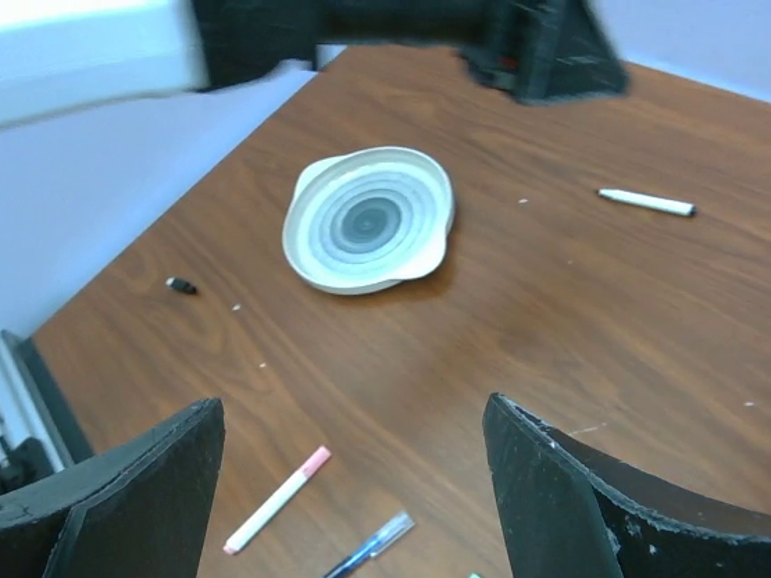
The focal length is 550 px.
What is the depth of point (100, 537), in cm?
7.8
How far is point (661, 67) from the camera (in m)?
0.563
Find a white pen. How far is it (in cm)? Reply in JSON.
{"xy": [260, 517], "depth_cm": 47.5}
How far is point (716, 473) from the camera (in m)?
0.381
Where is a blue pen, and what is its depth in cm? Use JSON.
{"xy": [375, 545], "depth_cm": 43.2}
